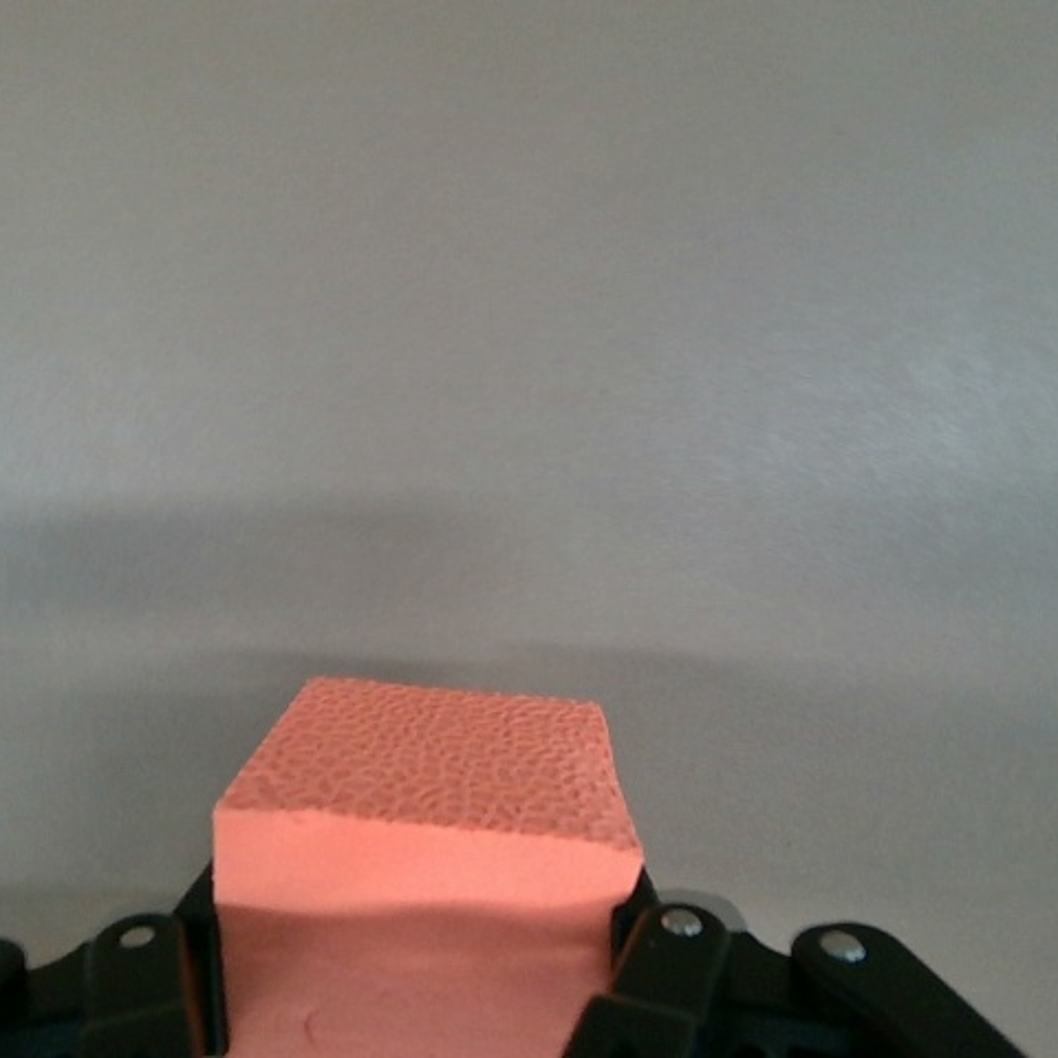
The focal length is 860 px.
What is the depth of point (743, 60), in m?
0.235
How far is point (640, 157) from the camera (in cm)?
23.8
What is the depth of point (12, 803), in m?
0.254
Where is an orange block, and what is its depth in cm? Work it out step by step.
Location: (426, 849)
Opposite edges: (214, 868), (640, 868)
Size in pixels = 640 - 214 = 426 px
Actual size ≈ 5.8 cm
Distance = focal length * actual size / size in pixels = 860 * 5.8 / 426 = 11.7 cm
